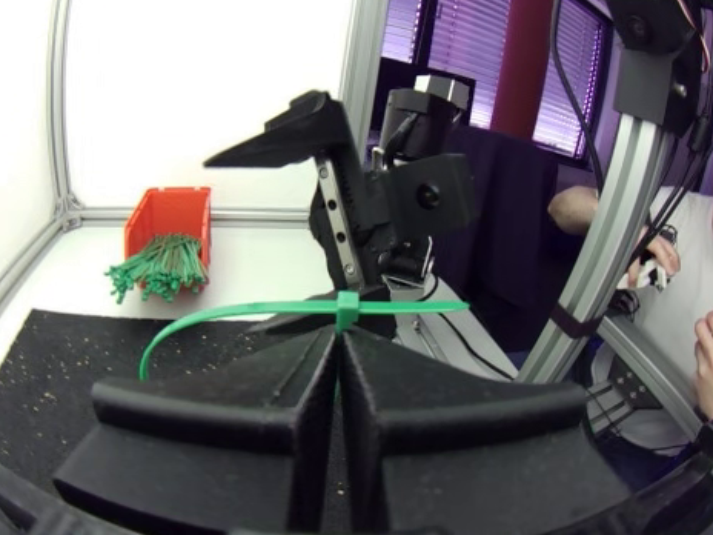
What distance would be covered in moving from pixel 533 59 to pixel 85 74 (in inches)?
95.28

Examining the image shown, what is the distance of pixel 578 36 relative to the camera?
227.5cm

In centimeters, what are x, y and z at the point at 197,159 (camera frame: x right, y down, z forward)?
(-37.2, -25.0, 72.6)

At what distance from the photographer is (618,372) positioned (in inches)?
18.59

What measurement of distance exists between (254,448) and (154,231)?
0.756m

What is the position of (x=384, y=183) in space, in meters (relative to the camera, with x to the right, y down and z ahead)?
(0.017, -0.050, 0.202)

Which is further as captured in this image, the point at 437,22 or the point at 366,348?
the point at 437,22

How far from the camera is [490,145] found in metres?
0.895

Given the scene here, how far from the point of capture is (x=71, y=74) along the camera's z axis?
1.649 ft

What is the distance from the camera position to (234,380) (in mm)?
52

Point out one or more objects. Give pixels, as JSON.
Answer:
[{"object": "cable tie", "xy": [246, 309]}]

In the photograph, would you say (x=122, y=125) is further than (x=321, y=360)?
Yes

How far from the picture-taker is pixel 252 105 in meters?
0.699

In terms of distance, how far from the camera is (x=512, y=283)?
107.9cm

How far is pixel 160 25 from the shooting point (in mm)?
526

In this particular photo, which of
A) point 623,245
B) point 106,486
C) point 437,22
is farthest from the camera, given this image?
point 437,22

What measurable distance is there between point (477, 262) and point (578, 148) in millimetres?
2941

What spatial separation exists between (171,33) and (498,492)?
843mm
